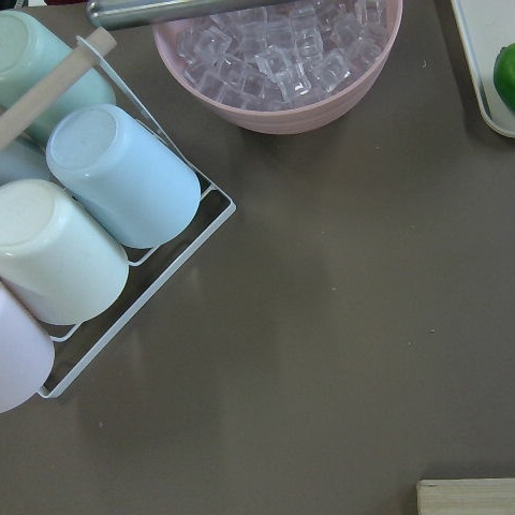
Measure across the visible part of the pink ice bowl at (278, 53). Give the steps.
True size ~ 16.8 cm
Edges: (166, 67), (382, 67)
Size in pixels = 382 - 166 = 216 px
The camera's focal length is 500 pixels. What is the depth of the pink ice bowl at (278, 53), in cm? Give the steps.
Distance from the camera = focal length * true size / size in pixels = 500 * 16.8 / 216 = 38.9 cm
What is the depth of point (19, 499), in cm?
40.6
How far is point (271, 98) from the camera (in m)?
0.408
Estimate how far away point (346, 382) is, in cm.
41.4
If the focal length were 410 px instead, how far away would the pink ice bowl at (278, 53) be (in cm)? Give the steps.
Distance from the camera = focal length * true size / size in pixels = 410 * 16.8 / 216 = 31.9 cm
